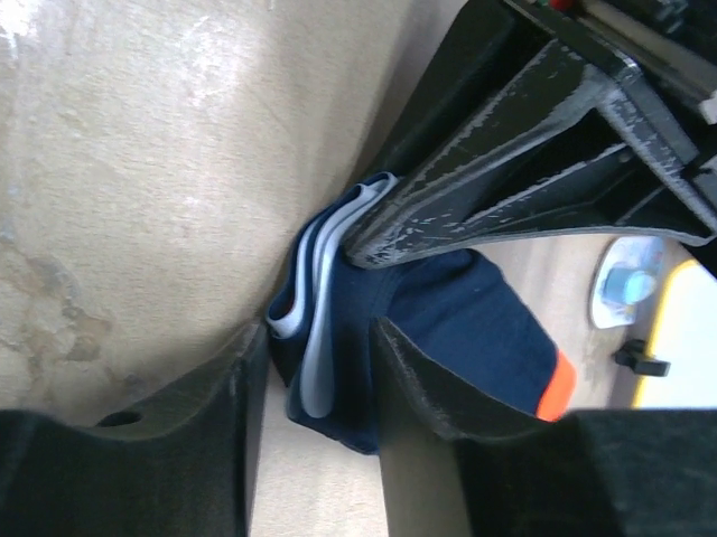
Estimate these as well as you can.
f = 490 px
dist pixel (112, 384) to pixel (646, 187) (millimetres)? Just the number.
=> 165
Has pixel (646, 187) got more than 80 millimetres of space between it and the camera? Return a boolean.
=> true
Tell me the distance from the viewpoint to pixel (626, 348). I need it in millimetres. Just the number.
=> 442
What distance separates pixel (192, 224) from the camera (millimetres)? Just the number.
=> 129
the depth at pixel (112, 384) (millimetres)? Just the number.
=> 121
